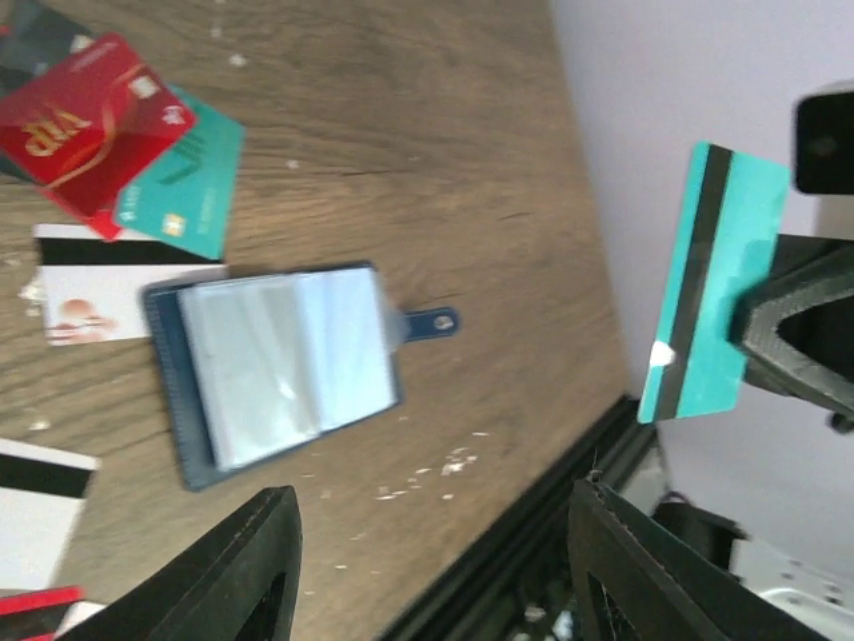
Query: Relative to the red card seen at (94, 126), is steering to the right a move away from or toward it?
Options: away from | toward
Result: away from
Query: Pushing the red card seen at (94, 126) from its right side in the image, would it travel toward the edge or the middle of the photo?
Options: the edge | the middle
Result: the edge
